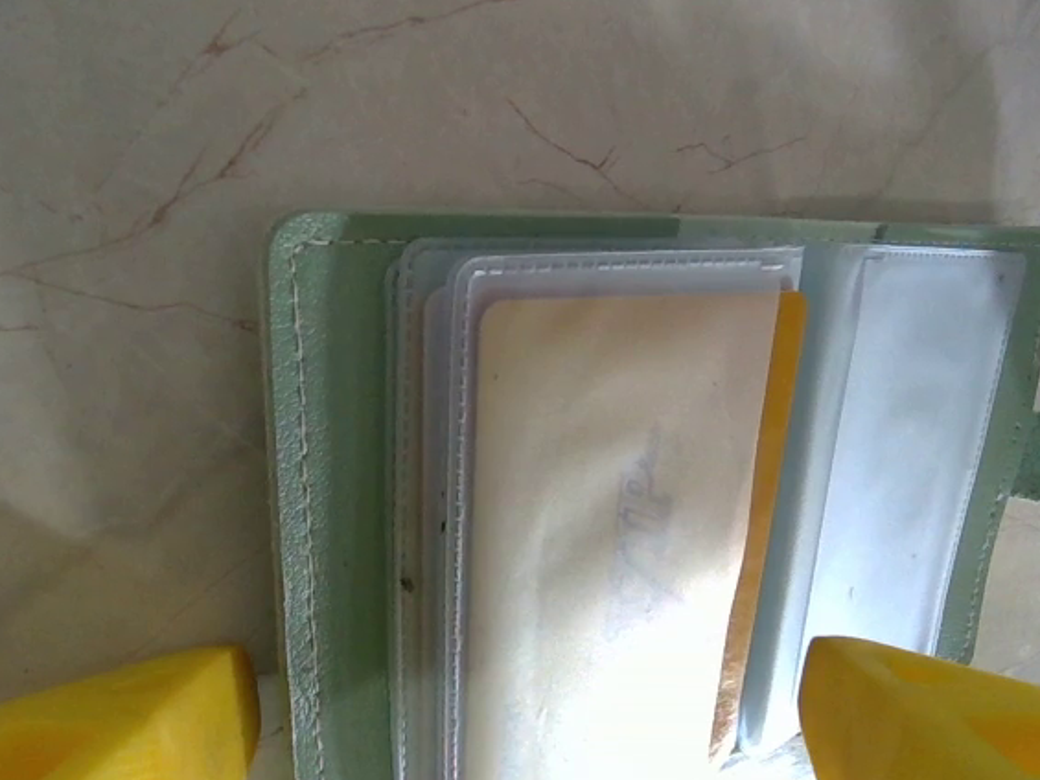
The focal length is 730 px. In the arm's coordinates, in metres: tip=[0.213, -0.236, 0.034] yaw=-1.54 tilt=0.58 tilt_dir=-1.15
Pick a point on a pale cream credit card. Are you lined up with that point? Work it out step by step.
Pale cream credit card: at (613, 514)
Going straight down, the gripper lands at: (506, 660)
Gap right in the image ~ 0.017 m
Gap up in the image ~ 0.018 m
Image right, in the arm's axes = (cos(yaw), sin(yaw)) = (cos(-1.54), sin(-1.54)) = (0.031, -1.000)
Image up, in the arm's axes = (-sin(yaw), cos(yaw)) = (1.000, 0.031)
Move = gap right * image right + gap up * image up = 0.017 * (0.031, -1.000) + 0.018 * (1.000, 0.031) = (0.019, -0.016) m
Goal = tip + move = (0.213, -0.236) + (0.019, -0.016) = (0.232, -0.252) m
Distance to move = sqrt(0.019**2 + (-0.016)**2) = 0.025 m
Lined up (within 0.02 m)? 0.025 >= 0.02, so no
